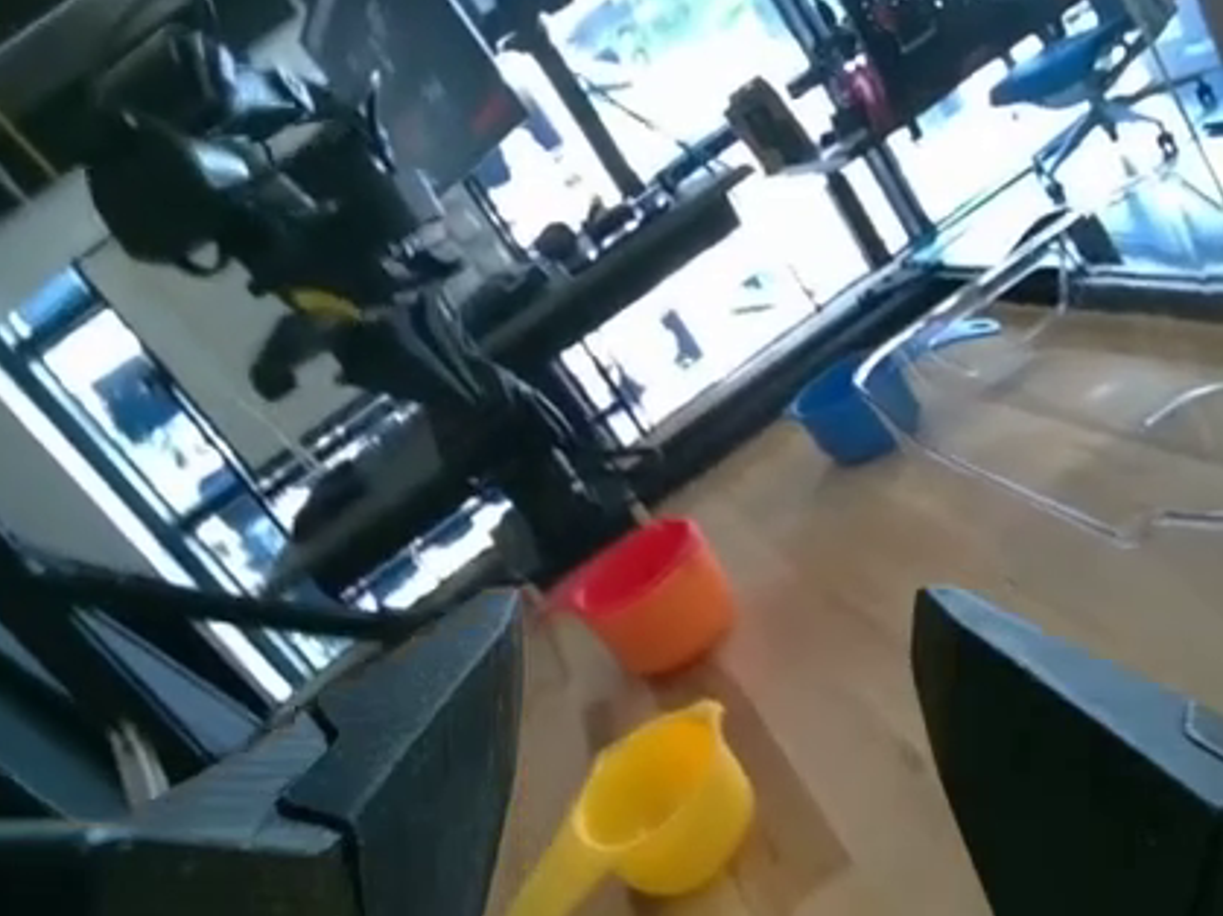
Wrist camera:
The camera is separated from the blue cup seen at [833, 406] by 25.8 inches.
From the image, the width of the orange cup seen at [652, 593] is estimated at 3.0 inches.
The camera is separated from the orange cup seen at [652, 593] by 20.0 inches.
